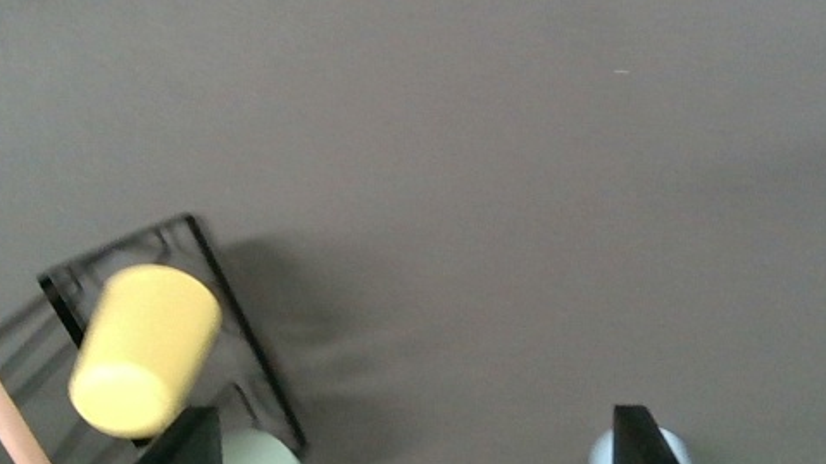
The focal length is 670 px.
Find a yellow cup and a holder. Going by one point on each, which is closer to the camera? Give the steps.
Yellow cup: at (145, 351), depth ≈ 38.7 cm
Holder: at (237, 314), depth ≈ 53.3 cm
Comparison: 38.7 < 53.3
Closer: yellow cup
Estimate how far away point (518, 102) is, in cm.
49.5
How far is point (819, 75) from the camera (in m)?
0.49
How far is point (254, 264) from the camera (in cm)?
52.6
